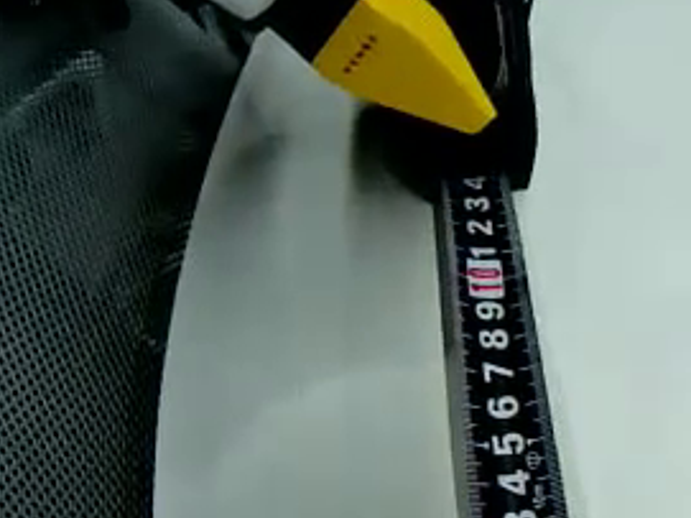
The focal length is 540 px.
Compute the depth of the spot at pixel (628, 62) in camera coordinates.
20.5 centimeters
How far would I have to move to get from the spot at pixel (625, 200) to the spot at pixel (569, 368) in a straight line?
6.6 centimeters
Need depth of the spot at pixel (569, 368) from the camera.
13.9 centimeters
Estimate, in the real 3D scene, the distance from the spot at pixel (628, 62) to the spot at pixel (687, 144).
5.7 centimeters
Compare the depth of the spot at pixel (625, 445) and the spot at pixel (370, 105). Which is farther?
the spot at pixel (370, 105)
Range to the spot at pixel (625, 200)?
16.5 centimeters
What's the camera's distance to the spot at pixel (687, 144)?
17.0 centimeters
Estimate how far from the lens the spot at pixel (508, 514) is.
11.0 centimeters
